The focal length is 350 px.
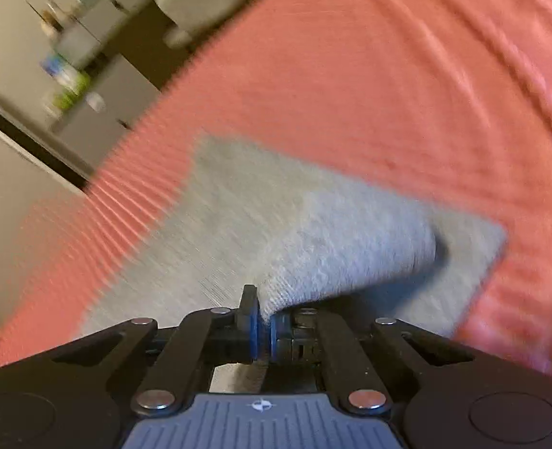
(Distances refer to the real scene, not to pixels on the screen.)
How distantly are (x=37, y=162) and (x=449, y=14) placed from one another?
162.6cm

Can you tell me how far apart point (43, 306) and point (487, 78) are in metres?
0.62

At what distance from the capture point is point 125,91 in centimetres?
130.7

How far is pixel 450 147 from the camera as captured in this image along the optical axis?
238mm

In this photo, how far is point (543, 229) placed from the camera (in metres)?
0.17

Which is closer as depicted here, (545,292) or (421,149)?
(545,292)

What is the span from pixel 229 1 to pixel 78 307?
1.21 meters

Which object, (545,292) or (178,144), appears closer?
(545,292)

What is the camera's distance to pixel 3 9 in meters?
1.11

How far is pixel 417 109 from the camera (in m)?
0.27

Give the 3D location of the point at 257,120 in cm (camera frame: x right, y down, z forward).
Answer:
(-2.1, -11.6, 39.1)

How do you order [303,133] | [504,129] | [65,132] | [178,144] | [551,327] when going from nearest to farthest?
[551,327] < [504,129] < [303,133] < [178,144] < [65,132]

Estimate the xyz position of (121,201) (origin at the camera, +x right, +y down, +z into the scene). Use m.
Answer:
(-0.208, -0.030, 0.454)

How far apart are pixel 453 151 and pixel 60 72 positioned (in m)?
1.74

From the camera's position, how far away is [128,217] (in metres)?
0.42

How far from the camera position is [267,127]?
0.37m

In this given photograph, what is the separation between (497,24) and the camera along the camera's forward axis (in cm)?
26.3

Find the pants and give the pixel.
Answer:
[334, 249]
